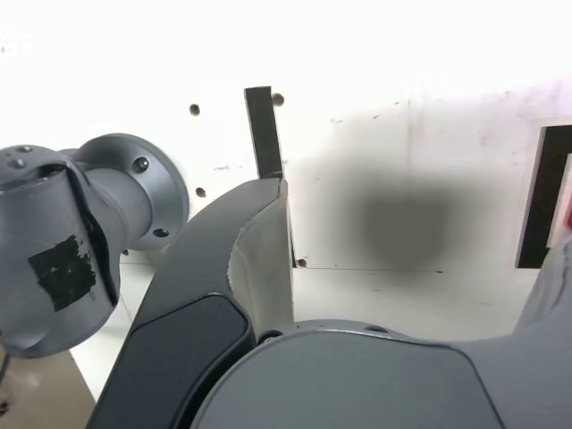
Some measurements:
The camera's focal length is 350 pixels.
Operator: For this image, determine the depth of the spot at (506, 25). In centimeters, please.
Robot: approximately 19.9 cm
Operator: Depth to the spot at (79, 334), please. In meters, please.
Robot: approximately 0.216 m
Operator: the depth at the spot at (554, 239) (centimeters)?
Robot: approximately 24.7 cm
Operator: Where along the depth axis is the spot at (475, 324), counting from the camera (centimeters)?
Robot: approximately 29.2 cm
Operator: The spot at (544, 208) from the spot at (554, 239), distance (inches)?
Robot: approximately 1.0 in
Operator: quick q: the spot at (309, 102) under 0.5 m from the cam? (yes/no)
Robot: yes
